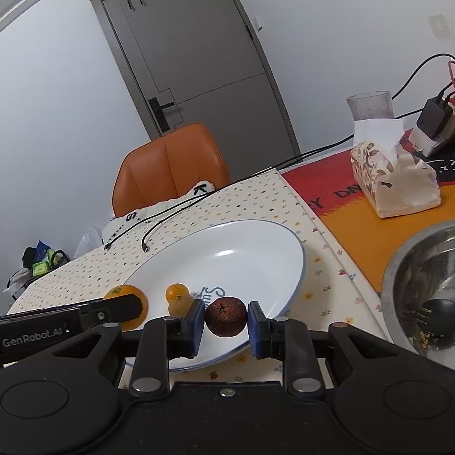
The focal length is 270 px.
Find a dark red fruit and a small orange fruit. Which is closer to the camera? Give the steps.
Dark red fruit: at (225, 317), depth ≈ 12.3 cm
Small orange fruit: at (177, 293), depth ≈ 26.9 cm
Comparison: 12.3 < 26.9
Closer: dark red fruit
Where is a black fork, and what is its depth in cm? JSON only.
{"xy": [439, 314], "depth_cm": 14.5}
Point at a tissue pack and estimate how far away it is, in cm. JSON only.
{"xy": [391, 175], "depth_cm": 25.7}
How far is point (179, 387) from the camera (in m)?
0.056
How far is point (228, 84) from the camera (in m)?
1.526
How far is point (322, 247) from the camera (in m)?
0.275
